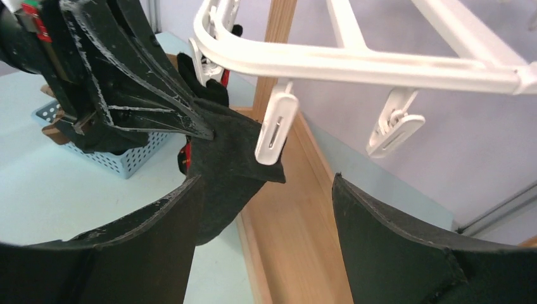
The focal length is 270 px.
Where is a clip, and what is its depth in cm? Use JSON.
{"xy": [282, 107], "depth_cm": 16.5}
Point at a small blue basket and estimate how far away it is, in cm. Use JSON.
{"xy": [123, 164], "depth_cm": 52.5}
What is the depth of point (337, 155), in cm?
76.5
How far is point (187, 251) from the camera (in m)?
0.117
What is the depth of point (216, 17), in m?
0.165
